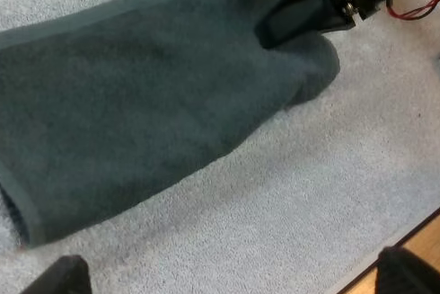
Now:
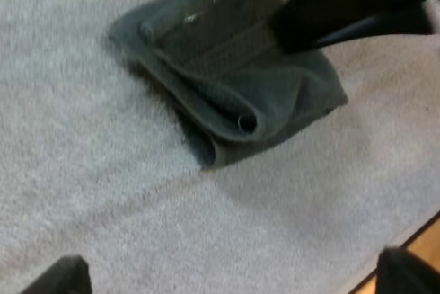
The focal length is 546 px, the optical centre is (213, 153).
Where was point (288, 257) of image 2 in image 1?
[278, 256]
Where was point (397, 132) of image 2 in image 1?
[389, 137]
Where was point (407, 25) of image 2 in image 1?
moved
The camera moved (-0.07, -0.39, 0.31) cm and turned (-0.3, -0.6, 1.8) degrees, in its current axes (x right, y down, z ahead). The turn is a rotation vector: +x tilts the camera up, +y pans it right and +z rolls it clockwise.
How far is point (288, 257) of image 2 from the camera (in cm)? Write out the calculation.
Match in image 1: (278, 256)
Lens distortion: small
Corrected for the turn = (278, 256) rotated by (0.3, 0.6, -1.8) degrees = (287, 251)
Parallax in y = 251 - 257 = -6 px, too small to triangulate
Estimated depth ≈ 40.9 cm
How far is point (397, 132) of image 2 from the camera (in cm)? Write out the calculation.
Match in image 1: (389, 137)
Lens distortion: small
Corrected for the turn = (389, 137) rotated by (0.3, 0.6, -1.8) degrees = (395, 128)
Parallax in y = 128 - 132 = -4 px, too small to triangulate
Estimated depth ≈ 50.2 cm
